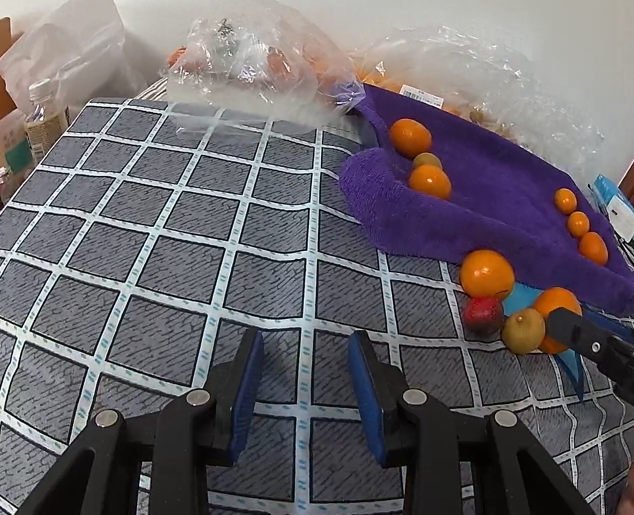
1. Give me the depth of the spot at [346, 94]. [centimetres] A rough figure will do.
Depth: 24 centimeters.
2. Figure out whether the spot at [156, 40] or the spot at [69, 412] is nearer the camera.
Looks like the spot at [69, 412].
3. What's the depth to the spot at [262, 206]? [centimetres] A rough figure will do.
Maybe 18 centimeters.
